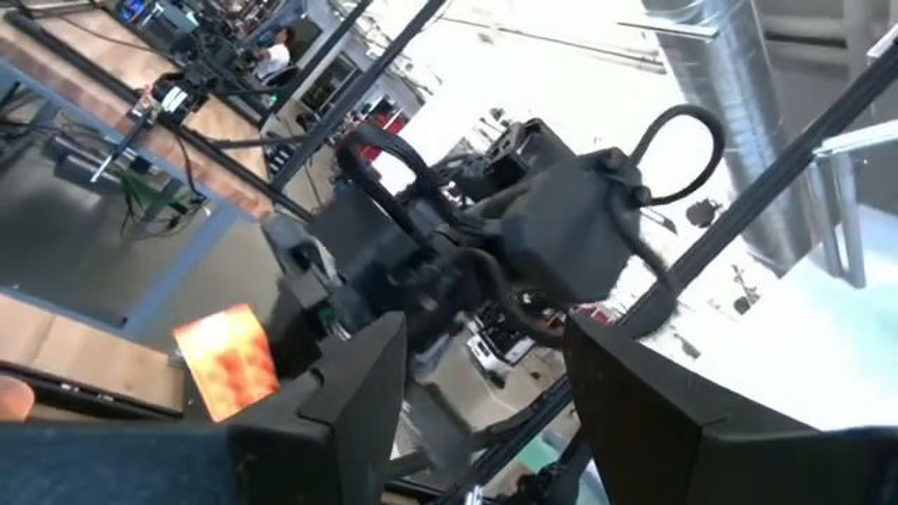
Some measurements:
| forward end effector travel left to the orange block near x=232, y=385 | 0.10 meters |
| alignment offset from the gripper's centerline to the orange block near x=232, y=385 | left: 0.12 meters and down: 0.09 meters |
